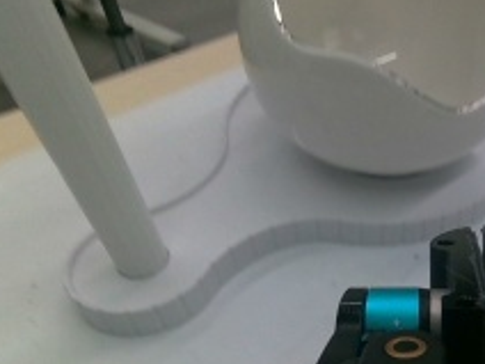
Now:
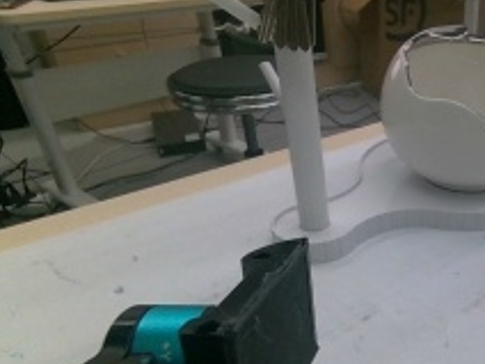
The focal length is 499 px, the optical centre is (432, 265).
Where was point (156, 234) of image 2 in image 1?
out of view
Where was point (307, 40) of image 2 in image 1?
out of view
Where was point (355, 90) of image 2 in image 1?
out of view
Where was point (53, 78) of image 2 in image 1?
out of view
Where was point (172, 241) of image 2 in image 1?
out of view
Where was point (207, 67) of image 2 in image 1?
out of view
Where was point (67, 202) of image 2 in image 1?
out of view
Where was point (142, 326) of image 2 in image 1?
on the gripper
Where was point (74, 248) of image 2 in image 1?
out of view
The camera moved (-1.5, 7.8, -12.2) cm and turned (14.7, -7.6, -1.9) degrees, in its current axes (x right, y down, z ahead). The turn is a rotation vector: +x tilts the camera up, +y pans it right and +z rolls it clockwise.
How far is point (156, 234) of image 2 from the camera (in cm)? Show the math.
Match in image 1: out of view, so can't triangulate
Depth ~ 34.7 cm
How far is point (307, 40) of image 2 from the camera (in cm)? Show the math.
Match in image 1: out of view, so can't triangulate
Depth ~ 25.6 cm
